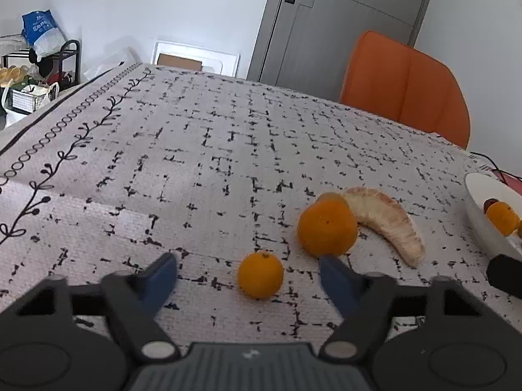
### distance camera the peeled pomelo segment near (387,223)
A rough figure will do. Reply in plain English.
Roughly 9 inches from the viewpoint.

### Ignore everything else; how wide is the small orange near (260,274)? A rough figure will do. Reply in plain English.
Probably around 1 inch.

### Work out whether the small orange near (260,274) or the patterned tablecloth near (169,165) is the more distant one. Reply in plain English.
The patterned tablecloth is deeper.

